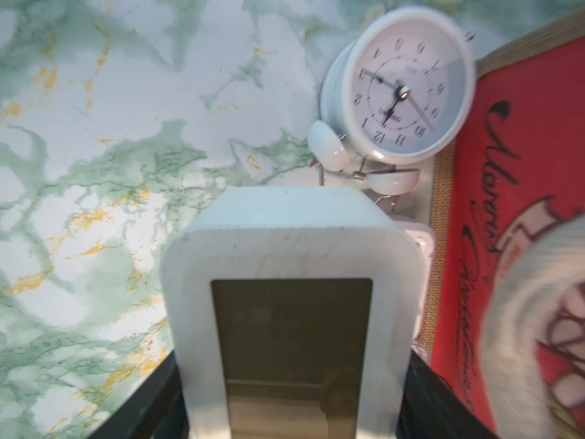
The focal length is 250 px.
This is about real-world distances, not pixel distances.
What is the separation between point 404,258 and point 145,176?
0.588 ft

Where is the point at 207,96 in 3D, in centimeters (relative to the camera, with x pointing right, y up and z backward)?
(-5.9, 8.1, -16.6)

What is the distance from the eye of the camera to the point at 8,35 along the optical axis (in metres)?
0.15

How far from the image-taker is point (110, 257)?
0.18 m

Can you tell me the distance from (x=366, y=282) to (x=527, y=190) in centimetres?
12.6

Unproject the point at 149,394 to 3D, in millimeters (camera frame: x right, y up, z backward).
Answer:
(-37, -42, -65)

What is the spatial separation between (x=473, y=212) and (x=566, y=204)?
6.2cm

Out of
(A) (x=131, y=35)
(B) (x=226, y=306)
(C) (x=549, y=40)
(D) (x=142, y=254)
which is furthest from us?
(D) (x=142, y=254)

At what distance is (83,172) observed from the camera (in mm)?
170

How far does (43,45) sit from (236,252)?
0.677 ft

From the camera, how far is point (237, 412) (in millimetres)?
81

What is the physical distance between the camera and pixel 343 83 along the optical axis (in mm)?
127

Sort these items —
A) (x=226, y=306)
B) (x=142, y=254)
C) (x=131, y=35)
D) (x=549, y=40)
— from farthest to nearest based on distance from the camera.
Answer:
(x=142, y=254)
(x=131, y=35)
(x=549, y=40)
(x=226, y=306)

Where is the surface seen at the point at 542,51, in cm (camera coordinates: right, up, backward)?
(12.8, 8.1, -12.4)

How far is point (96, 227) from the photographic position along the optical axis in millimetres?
179

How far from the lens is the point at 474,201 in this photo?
6.66 inches

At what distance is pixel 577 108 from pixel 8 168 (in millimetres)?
329

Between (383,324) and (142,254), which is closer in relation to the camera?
(383,324)

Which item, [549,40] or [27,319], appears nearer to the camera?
[549,40]

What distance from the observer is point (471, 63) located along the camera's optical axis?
12.8 centimetres

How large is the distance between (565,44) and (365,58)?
0.09 metres

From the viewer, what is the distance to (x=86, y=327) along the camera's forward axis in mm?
196

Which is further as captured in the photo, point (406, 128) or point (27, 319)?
point (27, 319)
